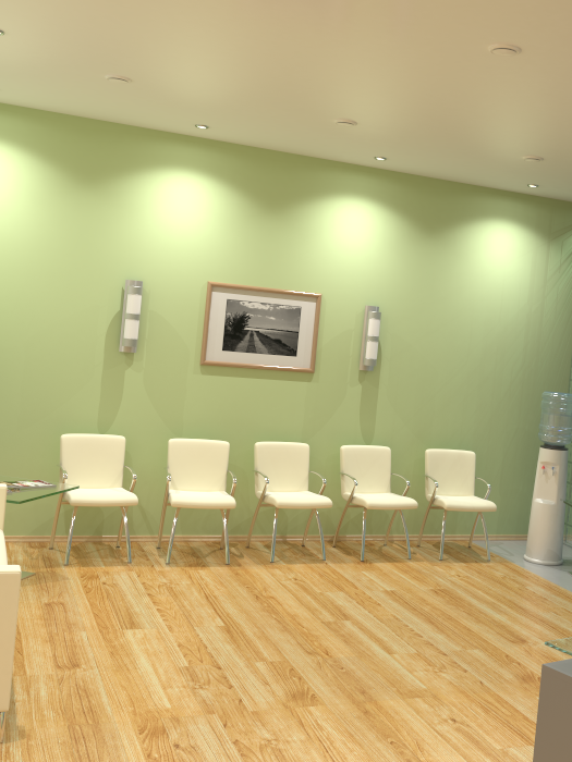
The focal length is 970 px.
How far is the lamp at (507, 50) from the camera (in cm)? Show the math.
Endpoints: (488, 49), (521, 49)
Actual size ≈ 16.2 cm
Size in pixels = 521 − 488 = 33 px
Distance = focal length × actual size ÷ size in pixels = 970 × 16.2 ÷ 33 = 476.2 cm
